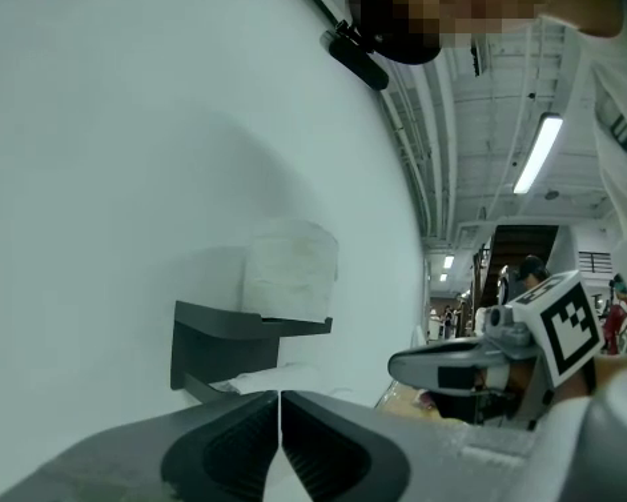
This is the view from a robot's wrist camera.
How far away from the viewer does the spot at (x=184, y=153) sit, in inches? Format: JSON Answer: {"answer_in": 7.4}
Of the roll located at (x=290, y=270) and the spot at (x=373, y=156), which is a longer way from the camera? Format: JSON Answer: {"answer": "spot at (x=373, y=156)"}
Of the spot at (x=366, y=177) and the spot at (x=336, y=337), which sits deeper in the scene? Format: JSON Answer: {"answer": "spot at (x=366, y=177)"}
